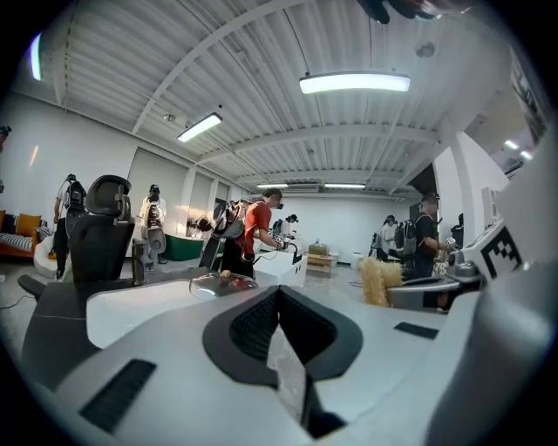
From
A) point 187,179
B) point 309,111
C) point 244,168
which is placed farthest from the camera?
point 244,168

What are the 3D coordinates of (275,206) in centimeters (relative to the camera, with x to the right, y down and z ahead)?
(-1.4, -18.1, 146.4)

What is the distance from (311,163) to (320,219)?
215.2 cm

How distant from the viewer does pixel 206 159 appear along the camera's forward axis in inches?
121.04

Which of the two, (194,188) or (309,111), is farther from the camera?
(194,188)

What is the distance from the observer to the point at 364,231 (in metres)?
4.087

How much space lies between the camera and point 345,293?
205.4 centimetres

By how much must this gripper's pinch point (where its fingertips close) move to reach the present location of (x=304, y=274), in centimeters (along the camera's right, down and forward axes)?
(53.9, 100.1, 236.6)

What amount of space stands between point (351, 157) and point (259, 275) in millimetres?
3167

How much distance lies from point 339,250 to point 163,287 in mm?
4799

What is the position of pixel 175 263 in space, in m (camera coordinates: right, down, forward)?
(-2.331, 0.957, 2.503)

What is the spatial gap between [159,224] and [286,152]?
3039mm

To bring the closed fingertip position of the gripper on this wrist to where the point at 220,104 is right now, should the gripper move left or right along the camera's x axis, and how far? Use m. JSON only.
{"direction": "left", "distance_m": 0.904}

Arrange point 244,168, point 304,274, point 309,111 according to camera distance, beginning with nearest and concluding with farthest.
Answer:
point 309,111 → point 304,274 → point 244,168

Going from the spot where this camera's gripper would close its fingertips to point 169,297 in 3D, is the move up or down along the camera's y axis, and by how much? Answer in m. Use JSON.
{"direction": "down", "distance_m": 0.244}

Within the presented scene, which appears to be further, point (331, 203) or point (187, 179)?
point (331, 203)

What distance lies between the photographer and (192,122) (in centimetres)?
188.3

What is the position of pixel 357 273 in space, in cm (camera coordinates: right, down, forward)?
(226.5, 148.0, 324.9)

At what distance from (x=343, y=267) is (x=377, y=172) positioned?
3.063 m

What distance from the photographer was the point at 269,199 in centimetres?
140.2

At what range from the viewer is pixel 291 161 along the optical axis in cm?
333.4

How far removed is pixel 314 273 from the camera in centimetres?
316.4

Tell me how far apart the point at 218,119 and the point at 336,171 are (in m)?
3.129

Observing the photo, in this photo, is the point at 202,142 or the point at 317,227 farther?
the point at 317,227

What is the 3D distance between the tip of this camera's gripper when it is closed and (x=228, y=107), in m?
2.552

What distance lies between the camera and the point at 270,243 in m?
1.242

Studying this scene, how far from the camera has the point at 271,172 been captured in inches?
161.73
